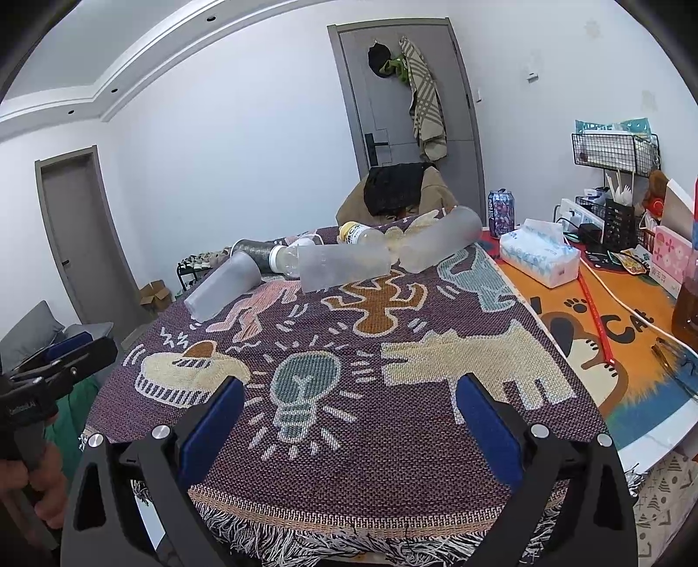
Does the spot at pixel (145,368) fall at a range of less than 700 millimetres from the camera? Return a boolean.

True

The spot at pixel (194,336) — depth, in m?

0.411 metres

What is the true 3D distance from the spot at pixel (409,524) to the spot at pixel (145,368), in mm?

427 millimetres

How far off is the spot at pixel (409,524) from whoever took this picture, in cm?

13.1 centimetres

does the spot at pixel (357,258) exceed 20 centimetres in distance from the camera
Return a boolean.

True

